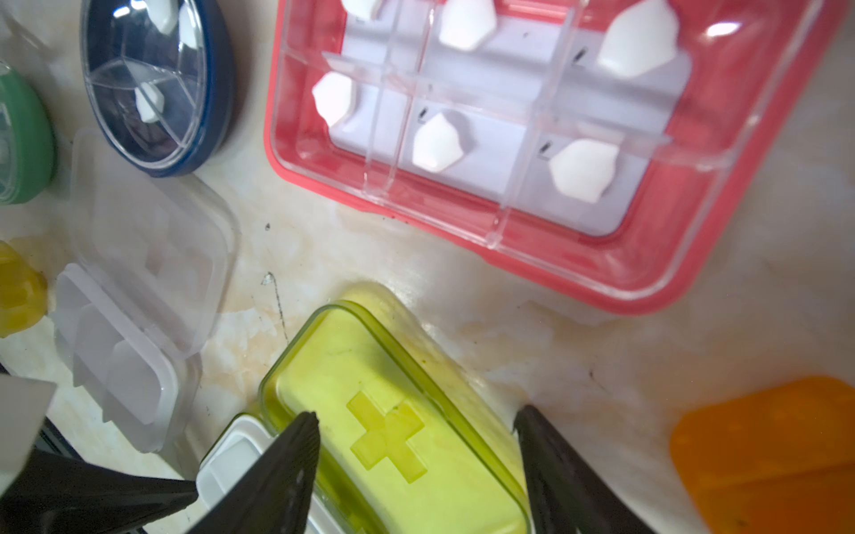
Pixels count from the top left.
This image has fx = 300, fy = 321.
<question>Fingertip proximity: the navy round pillbox at x=153, y=84 or the red pillbox at x=508, y=138?</question>
<answer>red pillbox</answer>
<question>You're trying to reach the orange lid at x=763, y=452. Move left or right?</question>
<answer>right</answer>
